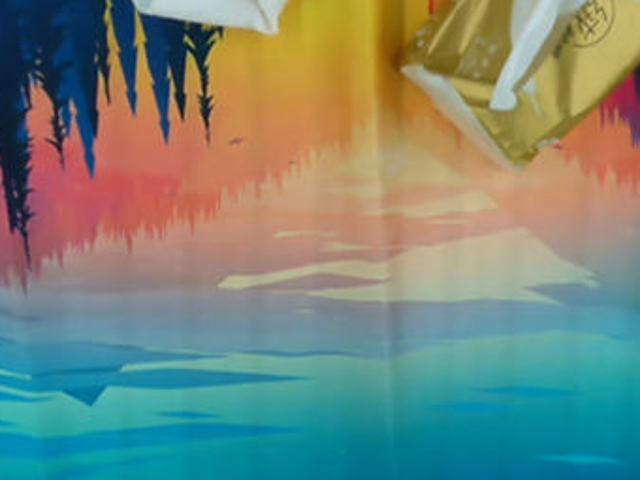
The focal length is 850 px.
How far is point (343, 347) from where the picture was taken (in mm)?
521

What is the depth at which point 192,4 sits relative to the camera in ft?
1.512

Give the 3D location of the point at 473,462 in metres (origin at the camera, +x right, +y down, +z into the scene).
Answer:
(0.098, 0.142, 0.535)

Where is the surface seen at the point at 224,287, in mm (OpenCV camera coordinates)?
(-57, 28, 513)

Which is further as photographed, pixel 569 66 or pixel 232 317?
pixel 232 317

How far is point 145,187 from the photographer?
504 mm

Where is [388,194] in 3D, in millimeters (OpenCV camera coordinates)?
(41, -27, 507)

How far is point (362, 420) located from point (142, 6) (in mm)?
273

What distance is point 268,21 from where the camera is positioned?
1.541ft

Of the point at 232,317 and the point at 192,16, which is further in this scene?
the point at 232,317

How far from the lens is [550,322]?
1.717 ft

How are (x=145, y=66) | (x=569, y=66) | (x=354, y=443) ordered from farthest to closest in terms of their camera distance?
(x=354, y=443) → (x=145, y=66) → (x=569, y=66)

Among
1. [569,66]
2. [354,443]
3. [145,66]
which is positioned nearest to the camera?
[569,66]

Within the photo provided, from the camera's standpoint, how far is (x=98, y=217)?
50.6 cm

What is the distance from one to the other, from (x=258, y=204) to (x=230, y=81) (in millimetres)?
72

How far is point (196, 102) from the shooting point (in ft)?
1.632

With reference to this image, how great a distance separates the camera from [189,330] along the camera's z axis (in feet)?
1.695

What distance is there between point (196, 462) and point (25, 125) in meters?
0.225

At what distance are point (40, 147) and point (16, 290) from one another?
0.086 meters

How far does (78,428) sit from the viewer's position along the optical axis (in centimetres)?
52.3

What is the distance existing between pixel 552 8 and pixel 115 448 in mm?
357

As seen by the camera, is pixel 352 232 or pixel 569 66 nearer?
pixel 569 66

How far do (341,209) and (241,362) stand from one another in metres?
0.112
